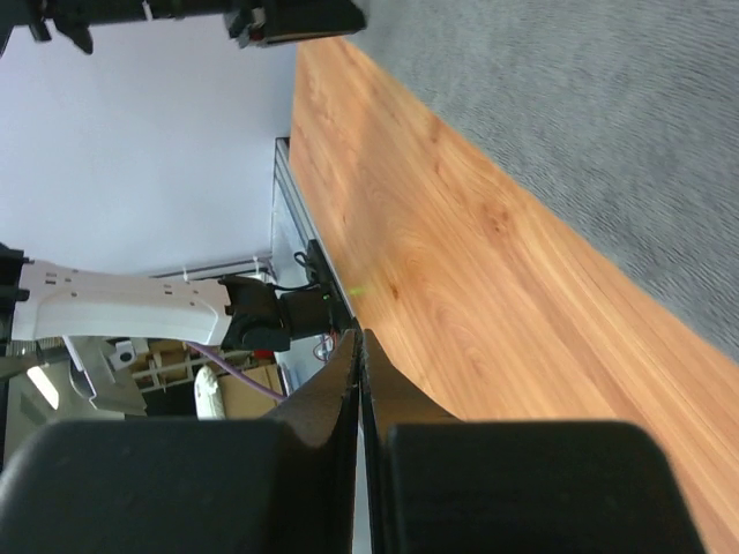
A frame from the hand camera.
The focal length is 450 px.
The actual distance between the spot at pixel (206, 151) and the spot at pixel (587, 155) is close to 25.0 inches.
The distance between the lens and the spot at pixel (634, 369) is 8.0 inches.
Relative to the camera, the spot at pixel (566, 239) sits at a depth of 8.9 inches.
Going straight from the spot at pixel (634, 369) to the spot at pixel (566, 239) covers 2.7 inches.
